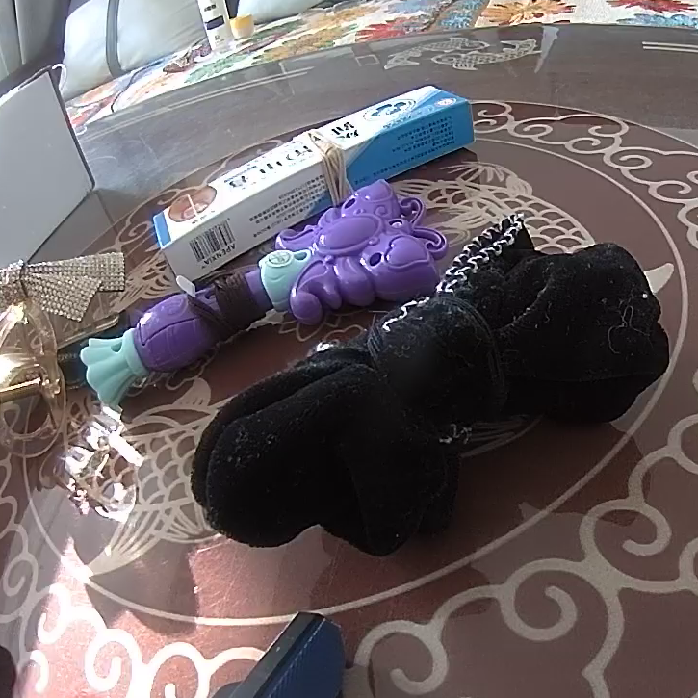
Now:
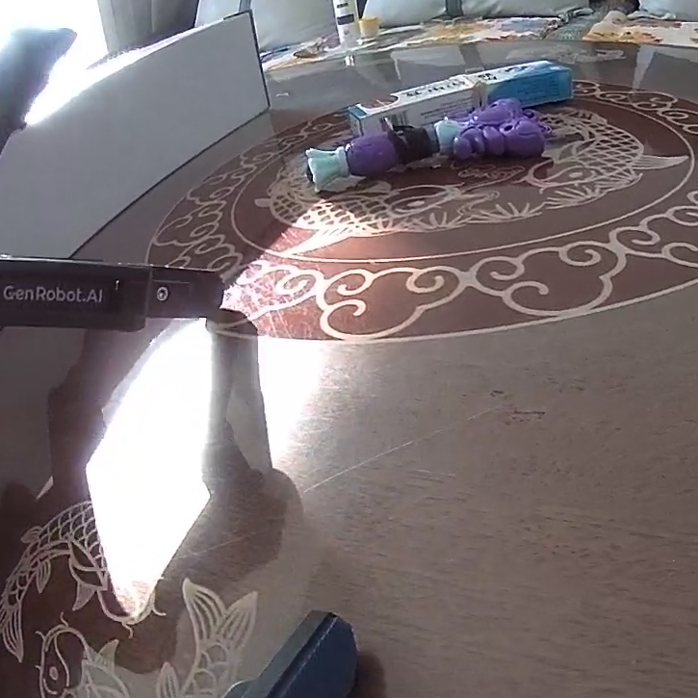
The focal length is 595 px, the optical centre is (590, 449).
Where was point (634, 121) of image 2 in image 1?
[573, 183]
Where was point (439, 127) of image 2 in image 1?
[267, 268]
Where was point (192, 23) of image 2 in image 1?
[62, 47]
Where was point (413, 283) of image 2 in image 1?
out of view
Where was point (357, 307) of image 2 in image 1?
out of view
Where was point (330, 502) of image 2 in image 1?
out of view
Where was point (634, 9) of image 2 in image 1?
out of view
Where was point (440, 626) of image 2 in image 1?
out of view
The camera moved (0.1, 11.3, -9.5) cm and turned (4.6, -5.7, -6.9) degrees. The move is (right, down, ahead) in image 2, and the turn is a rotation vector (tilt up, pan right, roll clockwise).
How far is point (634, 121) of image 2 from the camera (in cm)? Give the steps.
Same point in image 1: (573, 183)
Lens distortion: too large to triangulate
Depth: about 31.8 cm
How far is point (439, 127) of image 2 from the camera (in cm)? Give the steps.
Same point in image 1: (267, 268)
Lens distortion: too large to triangulate
Depth: about 26.4 cm
